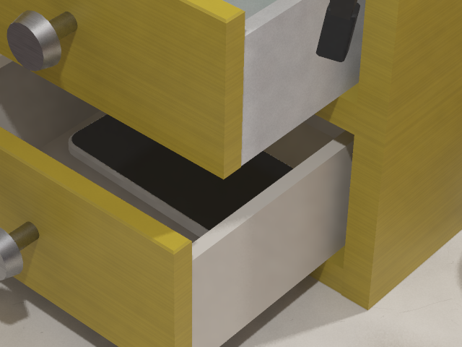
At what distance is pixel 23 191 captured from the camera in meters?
0.740

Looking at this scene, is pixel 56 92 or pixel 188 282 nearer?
pixel 188 282

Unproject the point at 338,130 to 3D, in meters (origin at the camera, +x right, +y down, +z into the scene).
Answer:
(0.061, -0.024, 0.875)

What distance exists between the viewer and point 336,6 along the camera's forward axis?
401 mm

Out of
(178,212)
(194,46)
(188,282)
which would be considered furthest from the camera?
(178,212)

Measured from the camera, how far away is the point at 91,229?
0.715 m

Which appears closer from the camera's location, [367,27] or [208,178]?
[367,27]

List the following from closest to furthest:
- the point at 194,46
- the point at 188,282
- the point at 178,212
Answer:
the point at 194,46 → the point at 188,282 → the point at 178,212

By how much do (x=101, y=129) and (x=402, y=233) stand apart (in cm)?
18.8

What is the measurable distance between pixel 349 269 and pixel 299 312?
0.112ft

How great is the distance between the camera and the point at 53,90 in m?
0.856

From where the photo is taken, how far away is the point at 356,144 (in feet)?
2.446

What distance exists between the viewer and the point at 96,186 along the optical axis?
713 mm

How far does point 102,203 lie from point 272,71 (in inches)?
3.92

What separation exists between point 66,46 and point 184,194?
14.0 centimetres

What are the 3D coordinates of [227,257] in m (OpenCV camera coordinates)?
(-0.002, 0.039, 0.722)

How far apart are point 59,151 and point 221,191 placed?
10.2cm

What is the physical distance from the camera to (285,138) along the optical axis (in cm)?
87.9

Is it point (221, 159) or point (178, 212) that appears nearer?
point (221, 159)

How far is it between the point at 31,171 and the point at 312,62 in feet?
0.468

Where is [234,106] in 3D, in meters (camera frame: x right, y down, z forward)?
(0.001, -0.029, 0.665)

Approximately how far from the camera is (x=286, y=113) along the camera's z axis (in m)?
0.706

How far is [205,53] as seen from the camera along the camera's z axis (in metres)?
0.651
